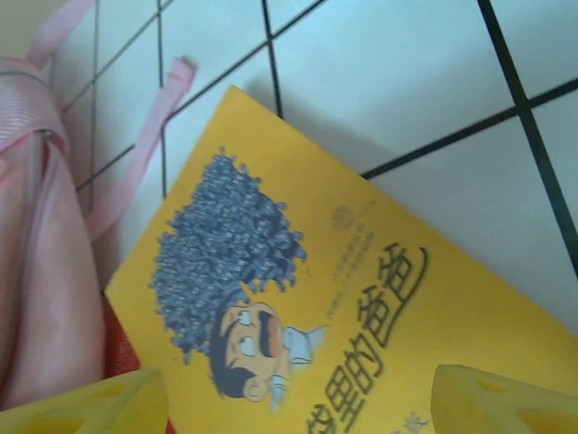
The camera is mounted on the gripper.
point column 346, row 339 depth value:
146 mm
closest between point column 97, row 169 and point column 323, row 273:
Point column 323, row 273
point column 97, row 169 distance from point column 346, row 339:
272 mm
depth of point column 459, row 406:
77 mm
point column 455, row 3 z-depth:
164 mm
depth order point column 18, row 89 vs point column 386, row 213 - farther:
Point column 18, row 89
